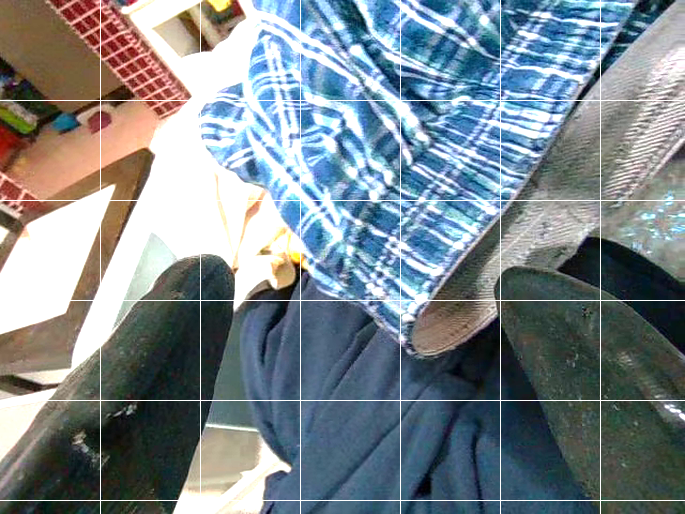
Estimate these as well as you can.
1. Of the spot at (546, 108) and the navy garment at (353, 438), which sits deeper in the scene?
navy garment at (353, 438)
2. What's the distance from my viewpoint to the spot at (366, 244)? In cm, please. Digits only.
13.0
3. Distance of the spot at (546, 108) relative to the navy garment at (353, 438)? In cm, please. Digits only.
15.2
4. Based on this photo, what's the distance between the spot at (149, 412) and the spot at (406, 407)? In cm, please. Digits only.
14.5
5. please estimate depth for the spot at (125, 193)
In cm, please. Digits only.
82.2
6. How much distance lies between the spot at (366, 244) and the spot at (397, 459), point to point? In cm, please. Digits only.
10.1
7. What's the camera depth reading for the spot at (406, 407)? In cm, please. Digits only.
19.0
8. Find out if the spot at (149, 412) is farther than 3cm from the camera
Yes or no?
yes
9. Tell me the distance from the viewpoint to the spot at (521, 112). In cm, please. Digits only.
12.0
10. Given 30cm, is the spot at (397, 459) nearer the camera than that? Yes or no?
yes
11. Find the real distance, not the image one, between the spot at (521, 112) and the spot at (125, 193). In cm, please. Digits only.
84.5
